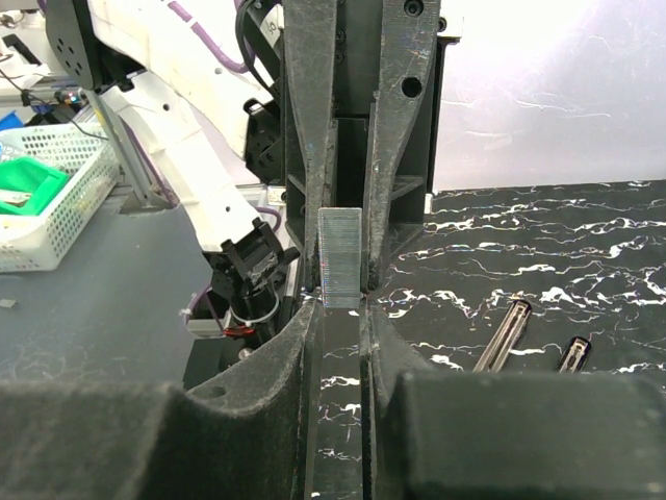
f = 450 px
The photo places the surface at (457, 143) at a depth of 30.9 inches.
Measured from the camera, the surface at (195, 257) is 29.2 inches away.
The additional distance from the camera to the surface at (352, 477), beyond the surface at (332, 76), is 11.3 inches.
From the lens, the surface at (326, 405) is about 20.5 inches away.
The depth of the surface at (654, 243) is 25.6 inches.
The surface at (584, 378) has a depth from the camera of 1.3 inches.
